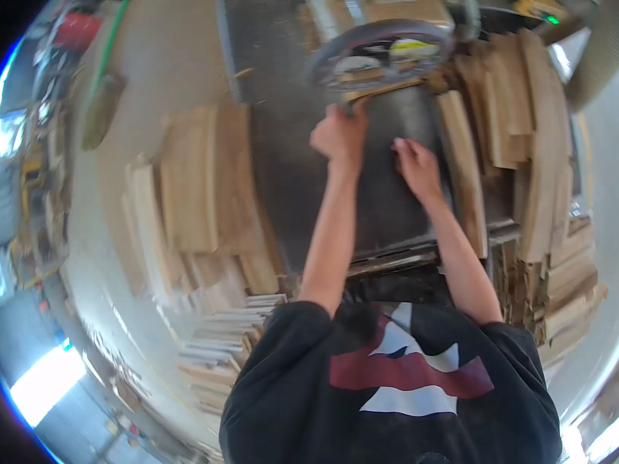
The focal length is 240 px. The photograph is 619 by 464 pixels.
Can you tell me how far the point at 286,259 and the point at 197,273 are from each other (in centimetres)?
25.2

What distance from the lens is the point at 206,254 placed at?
0.551 metres

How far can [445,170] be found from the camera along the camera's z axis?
0.398 meters

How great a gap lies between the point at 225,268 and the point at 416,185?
1.568 feet

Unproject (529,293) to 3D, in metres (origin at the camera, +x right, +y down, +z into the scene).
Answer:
(0.872, 0.263, 0.624)

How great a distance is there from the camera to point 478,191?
376mm

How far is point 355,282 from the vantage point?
0.548 m

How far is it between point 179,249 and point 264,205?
10.06 inches

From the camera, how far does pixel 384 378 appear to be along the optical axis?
0.234 meters

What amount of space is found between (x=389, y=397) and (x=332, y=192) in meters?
0.342

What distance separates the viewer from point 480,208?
1.262 feet

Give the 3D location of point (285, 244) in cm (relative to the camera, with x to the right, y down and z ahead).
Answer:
(-5.7, 3.1, 55.8)

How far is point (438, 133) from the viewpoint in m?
0.391

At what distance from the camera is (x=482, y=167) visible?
15.38 inches

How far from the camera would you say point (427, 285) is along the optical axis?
46.2 centimetres

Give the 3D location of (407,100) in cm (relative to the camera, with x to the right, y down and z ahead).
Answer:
(20.0, -27.9, 41.4)

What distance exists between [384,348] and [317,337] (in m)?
0.098

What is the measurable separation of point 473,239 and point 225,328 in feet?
4.257
